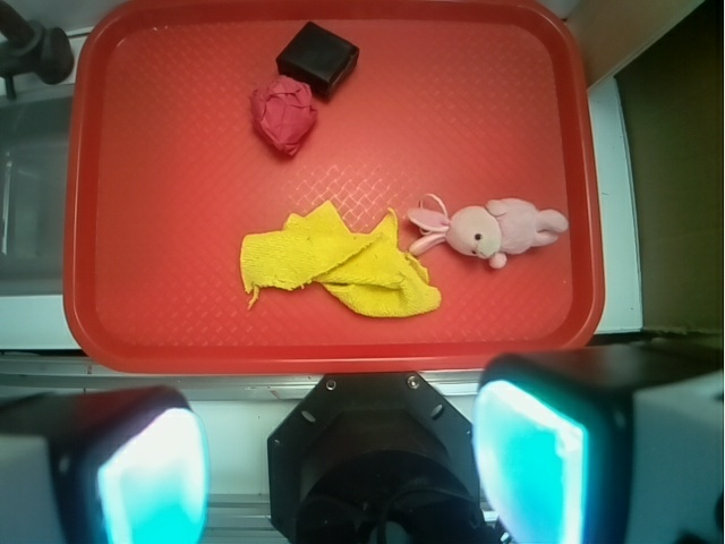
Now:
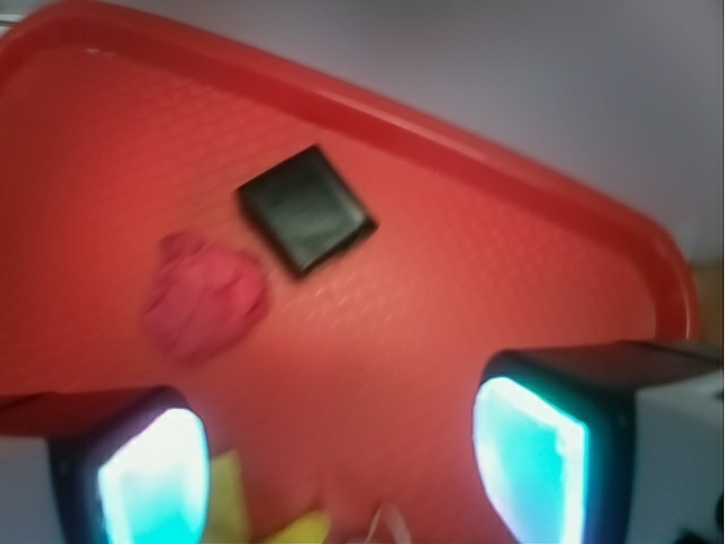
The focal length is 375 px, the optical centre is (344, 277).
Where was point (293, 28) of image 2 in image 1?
out of view
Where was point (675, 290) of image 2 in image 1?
[554, 31]
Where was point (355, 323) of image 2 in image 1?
[368, 114]
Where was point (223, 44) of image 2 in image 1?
out of view
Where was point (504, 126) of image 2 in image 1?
out of view
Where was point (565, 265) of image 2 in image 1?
[479, 42]
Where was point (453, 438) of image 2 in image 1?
[449, 157]
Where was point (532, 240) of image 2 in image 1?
[453, 35]
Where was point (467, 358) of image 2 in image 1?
[439, 111]
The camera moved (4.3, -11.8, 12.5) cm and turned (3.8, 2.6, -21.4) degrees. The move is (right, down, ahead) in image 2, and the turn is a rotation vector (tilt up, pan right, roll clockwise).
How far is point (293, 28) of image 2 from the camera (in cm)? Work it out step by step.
In image 1: out of view, so can't triangulate
Depth by eye ≈ 19.1 cm
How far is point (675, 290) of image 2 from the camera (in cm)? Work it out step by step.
In image 1: (554, 31)
Lens distortion: too large to triangulate
Depth by eye ≈ 18.9 cm
